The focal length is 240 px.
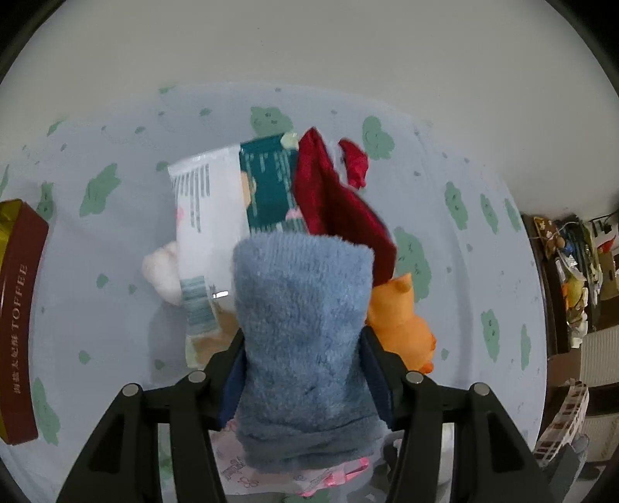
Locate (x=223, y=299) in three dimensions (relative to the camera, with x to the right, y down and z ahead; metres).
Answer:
(-0.045, 0.018, 0.125)

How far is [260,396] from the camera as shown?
90mm

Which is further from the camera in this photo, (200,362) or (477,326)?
(477,326)

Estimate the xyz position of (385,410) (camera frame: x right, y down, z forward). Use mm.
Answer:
(28, 50, 68)

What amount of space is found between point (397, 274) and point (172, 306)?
192mm

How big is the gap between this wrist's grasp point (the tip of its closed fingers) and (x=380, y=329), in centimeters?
5.7

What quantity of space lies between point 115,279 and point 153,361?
0.239 feet

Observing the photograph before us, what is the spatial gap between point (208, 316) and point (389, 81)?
33.5cm

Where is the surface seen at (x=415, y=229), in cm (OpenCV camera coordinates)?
(11.7, -3.9, 23.2)

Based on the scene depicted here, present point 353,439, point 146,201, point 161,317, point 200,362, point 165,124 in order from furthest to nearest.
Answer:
point 165,124 → point 146,201 → point 161,317 → point 200,362 → point 353,439

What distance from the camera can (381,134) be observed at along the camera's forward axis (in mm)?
267

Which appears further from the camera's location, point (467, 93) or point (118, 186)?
point (467, 93)

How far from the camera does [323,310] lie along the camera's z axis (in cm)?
9.0

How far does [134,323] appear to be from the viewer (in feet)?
0.462

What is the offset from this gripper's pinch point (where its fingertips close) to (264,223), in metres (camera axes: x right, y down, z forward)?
(-0.023, -0.059, 0.002)

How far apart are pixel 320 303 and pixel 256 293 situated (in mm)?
25

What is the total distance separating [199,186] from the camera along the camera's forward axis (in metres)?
0.137

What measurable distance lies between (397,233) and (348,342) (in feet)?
0.527

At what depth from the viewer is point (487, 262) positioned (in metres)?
0.254

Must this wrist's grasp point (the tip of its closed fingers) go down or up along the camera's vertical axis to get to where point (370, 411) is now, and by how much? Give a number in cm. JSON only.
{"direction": "down", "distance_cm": 3.2}

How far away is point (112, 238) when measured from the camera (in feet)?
0.502

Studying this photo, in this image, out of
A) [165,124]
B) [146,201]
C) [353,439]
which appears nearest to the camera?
[353,439]

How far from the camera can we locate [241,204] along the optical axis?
13.4 centimetres

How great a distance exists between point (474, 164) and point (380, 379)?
0.441 metres

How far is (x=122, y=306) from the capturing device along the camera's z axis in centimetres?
14.2

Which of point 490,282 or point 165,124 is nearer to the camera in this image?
point 165,124

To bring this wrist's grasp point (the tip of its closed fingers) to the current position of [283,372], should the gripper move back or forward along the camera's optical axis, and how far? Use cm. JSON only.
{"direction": "back", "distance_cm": 4.1}
